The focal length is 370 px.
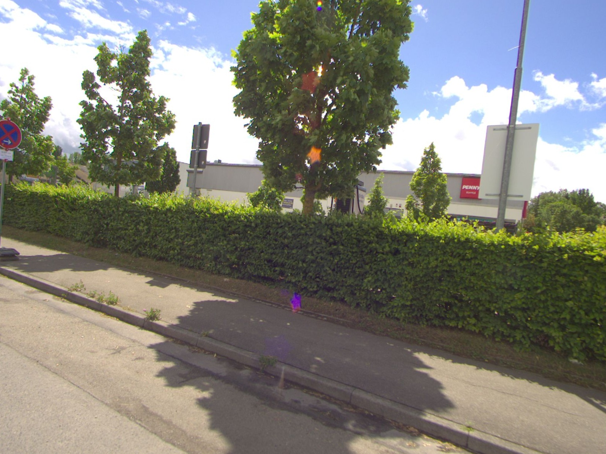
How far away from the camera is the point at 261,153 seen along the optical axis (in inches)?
282

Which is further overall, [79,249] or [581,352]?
[79,249]

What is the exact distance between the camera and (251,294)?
728cm

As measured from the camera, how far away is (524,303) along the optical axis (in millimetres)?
5207

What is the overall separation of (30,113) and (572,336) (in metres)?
17.4

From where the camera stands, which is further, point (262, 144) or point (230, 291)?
point (262, 144)

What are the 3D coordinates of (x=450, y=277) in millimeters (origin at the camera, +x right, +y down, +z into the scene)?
(2255, 754, 5804)

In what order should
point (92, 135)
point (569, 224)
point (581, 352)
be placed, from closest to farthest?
point (581, 352) < point (92, 135) < point (569, 224)

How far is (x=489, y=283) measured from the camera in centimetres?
547

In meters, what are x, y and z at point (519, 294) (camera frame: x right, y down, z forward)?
(3.02, 0.91, 5.31)

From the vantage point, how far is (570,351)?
196 inches

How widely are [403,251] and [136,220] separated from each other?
22.9 feet

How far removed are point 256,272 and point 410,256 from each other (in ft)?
10.4

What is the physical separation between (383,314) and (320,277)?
133 centimetres

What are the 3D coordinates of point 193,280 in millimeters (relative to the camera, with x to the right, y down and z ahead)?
(-2366, 1117, 7956)

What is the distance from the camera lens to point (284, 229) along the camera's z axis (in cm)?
732

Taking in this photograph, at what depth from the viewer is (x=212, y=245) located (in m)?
8.30

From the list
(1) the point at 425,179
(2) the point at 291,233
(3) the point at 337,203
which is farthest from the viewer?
(1) the point at 425,179

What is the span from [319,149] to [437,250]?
95.2 inches

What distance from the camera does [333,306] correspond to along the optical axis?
667cm

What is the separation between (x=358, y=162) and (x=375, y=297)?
2376mm

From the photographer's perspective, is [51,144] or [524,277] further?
[51,144]

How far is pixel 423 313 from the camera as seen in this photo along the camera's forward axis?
5.95 metres
